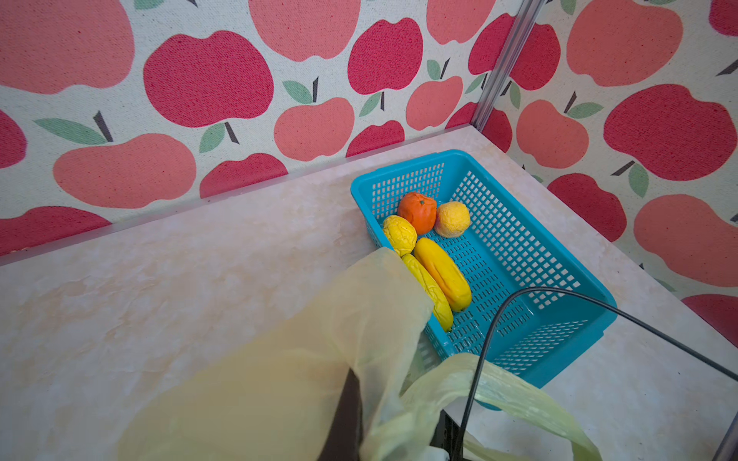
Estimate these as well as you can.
Prompt: Work out which of the spot at pixel <439, 156> and the turquoise basket at <559, 350> is closer to the camera.
Response: turquoise basket at <559, 350>

Prompt: What's the depth to the spot at pixel <165, 192>, in centimeters? Leave out the unit.
Response: 49.4

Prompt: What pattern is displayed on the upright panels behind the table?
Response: The panels display a repeating pattern of red and pink apples with green leaves on a pale background.

Prompt: Find the distance between the spot at pixel <481, 238> and the camera. In centimeters, please. Leave out the unit.
Response: 51.2

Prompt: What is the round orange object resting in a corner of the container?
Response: An orange fruit, possibly artificial

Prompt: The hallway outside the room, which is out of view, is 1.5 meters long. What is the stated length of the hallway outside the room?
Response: The hallway is stated to be 1.5 meters long.

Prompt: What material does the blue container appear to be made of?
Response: Molded plastic

Prompt: Can you estimate how far the spot at pixel <481, 238> is from the spot at pixel <439, 156>, in centimeters? Leave out the unit.
Response: 17.4

